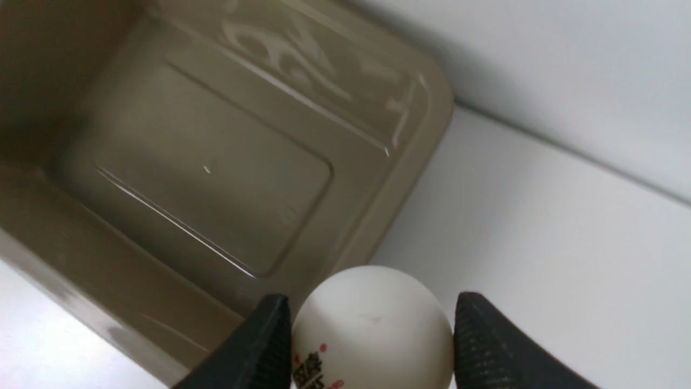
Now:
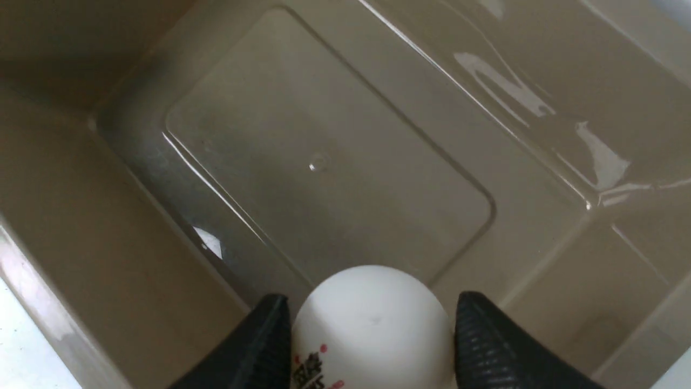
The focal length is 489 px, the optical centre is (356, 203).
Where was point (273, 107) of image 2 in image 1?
[172, 134]
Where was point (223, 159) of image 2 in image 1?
[142, 177]
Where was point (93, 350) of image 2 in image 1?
[65, 292]
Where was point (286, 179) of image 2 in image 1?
[189, 180]
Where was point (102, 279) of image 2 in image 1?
[65, 259]
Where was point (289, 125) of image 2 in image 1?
[185, 144]
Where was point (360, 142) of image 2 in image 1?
[237, 144]
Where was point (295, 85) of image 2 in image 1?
[185, 116]
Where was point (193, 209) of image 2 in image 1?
[126, 217]
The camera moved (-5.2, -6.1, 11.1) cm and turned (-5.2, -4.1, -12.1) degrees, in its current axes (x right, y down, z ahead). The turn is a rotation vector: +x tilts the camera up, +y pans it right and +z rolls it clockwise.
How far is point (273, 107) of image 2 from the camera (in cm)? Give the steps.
Match in image 1: (172, 134)
Lens distortion: small
With the camera's turn undone = (172, 134) rotated by (5.2, 4.1, 12.1) degrees = (230, 57)
Disparity in y = 57 - 107 = -50 px
Pixels from centre = 57 - 203 = -146 px
Depth = (focal length * move down - pixels from centre * move ahead) / disparity = (489 * (-6.1) - (-146) * 11.1) / (-50) = (-2982.9 - (-1620.6)) / (-50) = -1362.3 / (-50) = 27.2 cm
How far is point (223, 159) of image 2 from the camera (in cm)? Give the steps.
Match in image 1: (142, 177)
Lens distortion: small
With the camera's turn undone = (142, 177) rotated by (5.2, 4.1, 12.1) degrees = (194, 94)
Disparity in y = 94 - 159 = -65 px
Pixels from centre = 94 - 203 = -109 px
Depth = (focal length * move down - pixels from centre * move ahead) / disparity = (489 * (-6.1) - (-109) * 11.1) / (-65) = (-2982.9 - (-1209.9)) / (-65) = -1773 / (-65) = 27.3 cm
